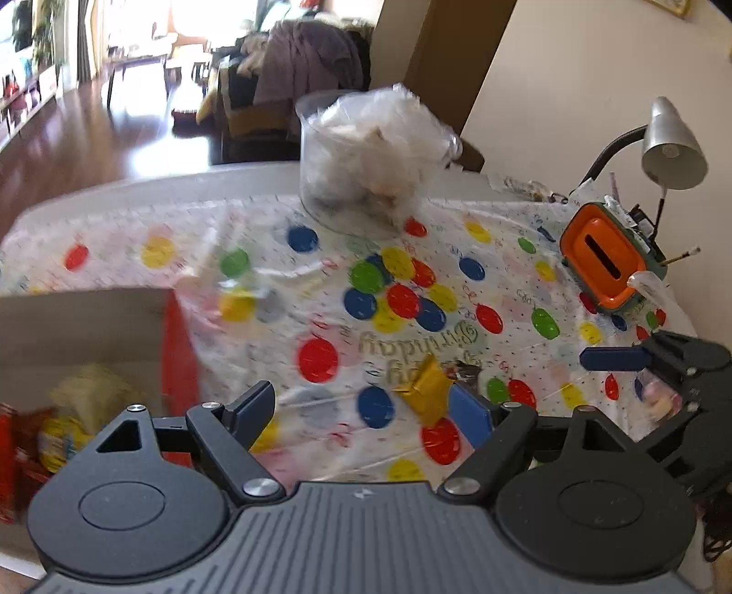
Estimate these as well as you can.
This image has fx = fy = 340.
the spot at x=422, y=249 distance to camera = 49.3 cm
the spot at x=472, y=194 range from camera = 65.2 cm
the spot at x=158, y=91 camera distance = 245.7 cm
